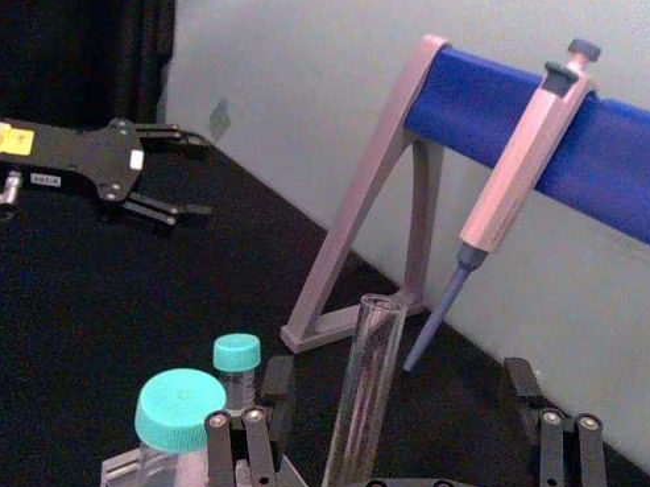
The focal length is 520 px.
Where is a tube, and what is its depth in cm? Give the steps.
Position in the image: (363, 399)
Edge pixels: (342, 390), (387, 399)
Span in the image = √((387 − 342)² + (399 − 390)²) = 46 px
Actual span ≈ 1.8 cm
Distance from the camera = focal length × actual span ÷ span in the image = 520 × 1.8 ÷ 46 = 20.3 cm
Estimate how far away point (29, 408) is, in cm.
32.6
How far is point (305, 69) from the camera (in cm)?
67.8
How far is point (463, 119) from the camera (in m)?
0.371
